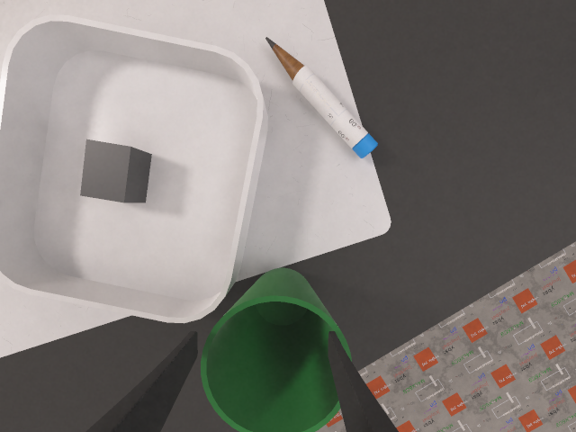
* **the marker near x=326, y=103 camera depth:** 172 millimeters
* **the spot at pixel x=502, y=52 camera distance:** 184 millimeters
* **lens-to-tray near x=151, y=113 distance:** 187 millimeters
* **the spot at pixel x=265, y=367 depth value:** 151 millimeters
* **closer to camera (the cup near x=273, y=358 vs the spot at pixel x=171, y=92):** The cup near x=273, y=358
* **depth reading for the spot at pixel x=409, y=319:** 198 millimeters
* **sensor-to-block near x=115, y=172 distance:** 165 millimeters
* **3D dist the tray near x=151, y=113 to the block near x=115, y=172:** 61 millimeters
